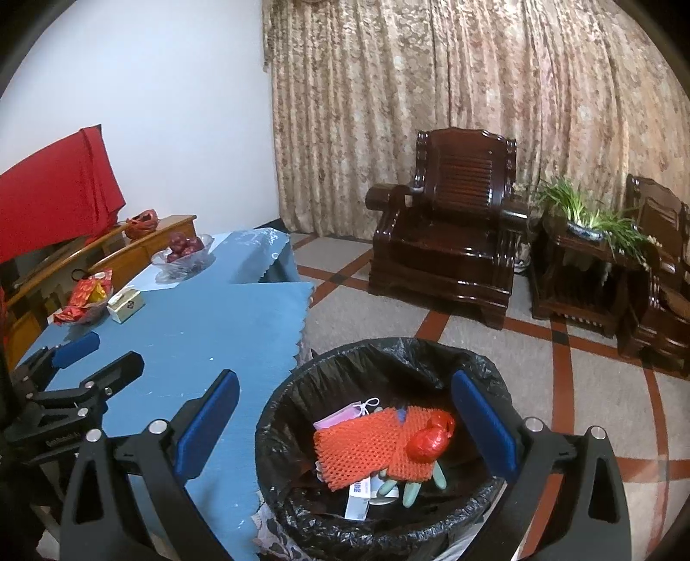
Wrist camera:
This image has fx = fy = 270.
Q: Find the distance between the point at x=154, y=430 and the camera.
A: 0.2 ft
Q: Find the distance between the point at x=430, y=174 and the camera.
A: 5.3 ft
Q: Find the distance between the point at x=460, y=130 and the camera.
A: 4.7 ft
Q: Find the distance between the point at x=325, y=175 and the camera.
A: 7.5 ft
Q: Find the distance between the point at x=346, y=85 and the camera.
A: 5.7 ft
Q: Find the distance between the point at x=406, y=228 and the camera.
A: 4.9 ft
